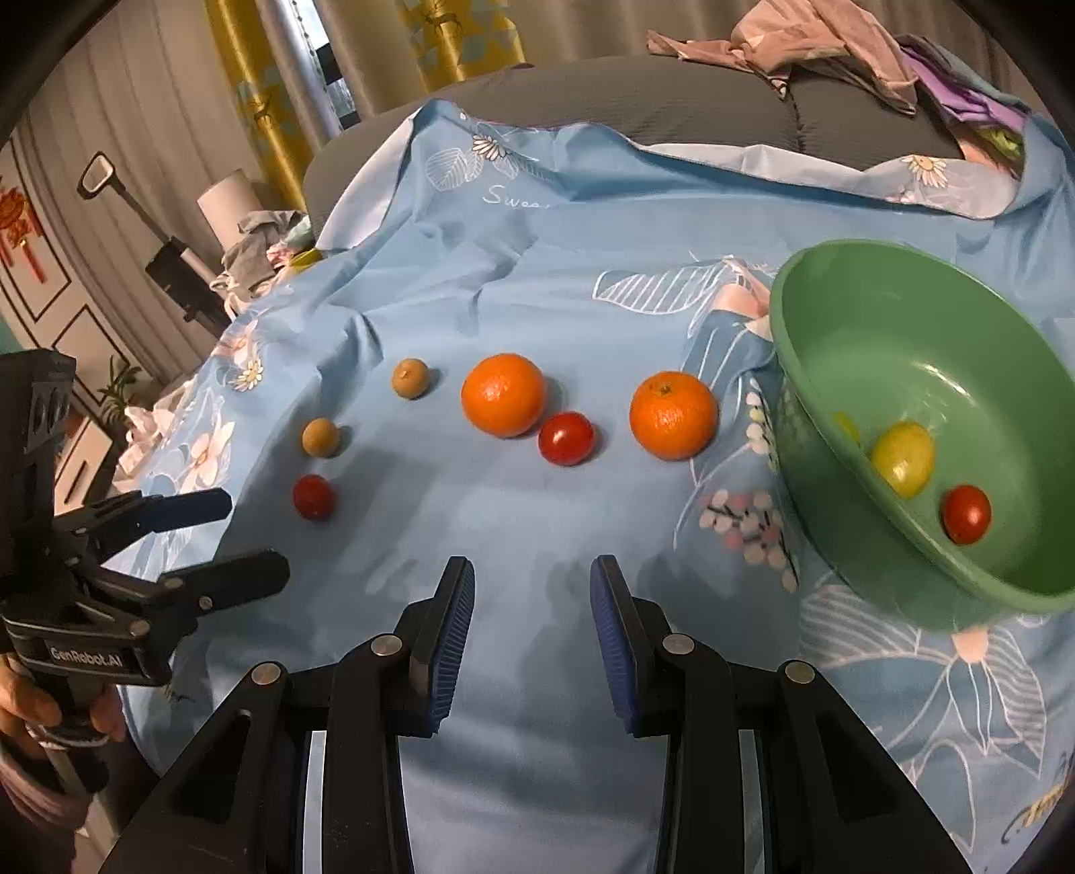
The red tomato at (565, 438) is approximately 2.7 cm in width.
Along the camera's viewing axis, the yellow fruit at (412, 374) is 25.7 cm out.
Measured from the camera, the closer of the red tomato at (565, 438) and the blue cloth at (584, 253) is the red tomato.
